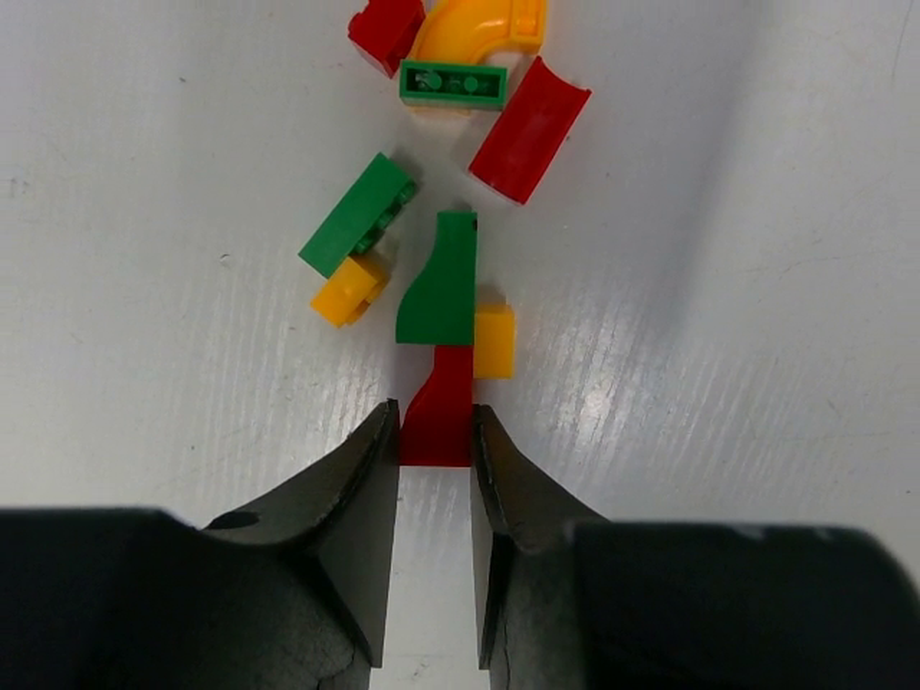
width of the green lego at (375,200) = 1.4 cm
width of the red lego at (519,150) = 1.5 cm
the green lego at (375,200) distance from viewpoint = 13.5 cm
the green lego at (375,200) longest dimension = 3.2 cm
Distance (the red lego at (519,150), the green brick at (436,85)) = 2.4 cm
the red lego at (519,150) longest visible dimension = 3.1 cm
the red lego at (519,150) depth value = 13.1 cm
